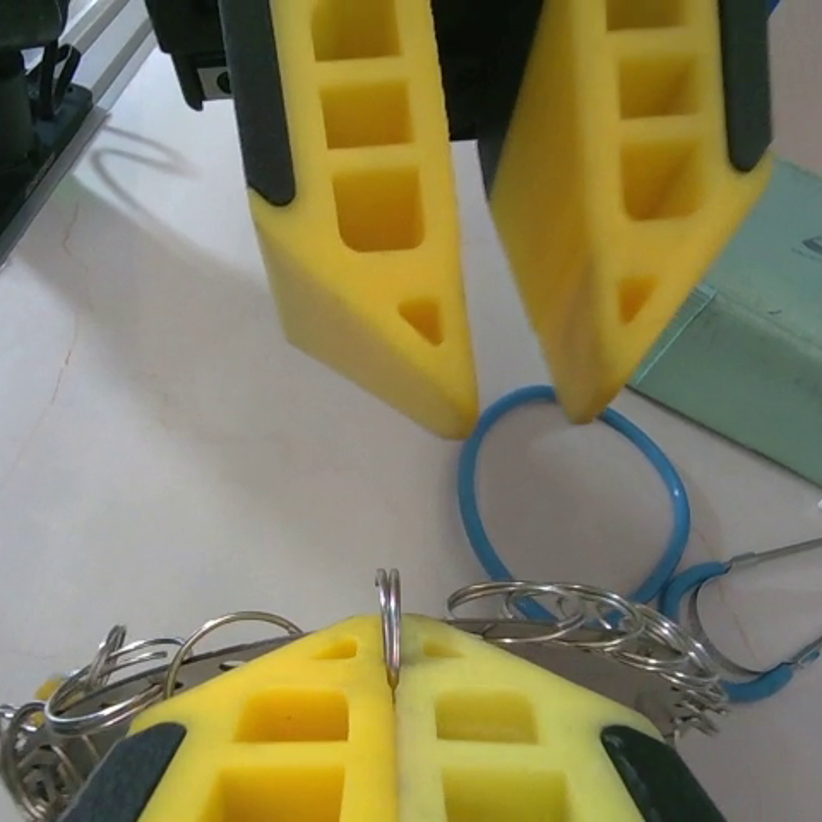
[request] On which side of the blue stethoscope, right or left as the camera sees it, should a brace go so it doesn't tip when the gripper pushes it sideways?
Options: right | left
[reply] right
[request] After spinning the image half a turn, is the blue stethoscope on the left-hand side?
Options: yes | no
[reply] yes
